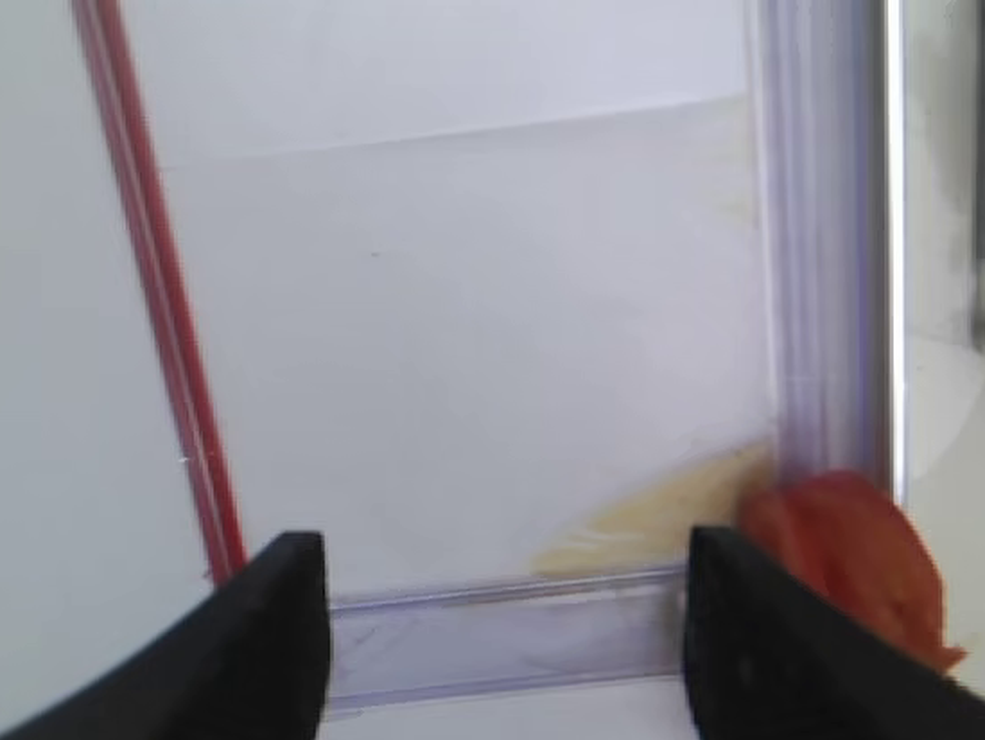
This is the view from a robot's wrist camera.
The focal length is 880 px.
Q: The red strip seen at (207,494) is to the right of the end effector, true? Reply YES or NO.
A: NO
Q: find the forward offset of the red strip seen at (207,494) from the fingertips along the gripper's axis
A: 12.0 centimeters
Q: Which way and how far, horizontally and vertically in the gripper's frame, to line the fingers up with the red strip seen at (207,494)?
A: left by 8.3 centimeters, down by 4.9 centimeters
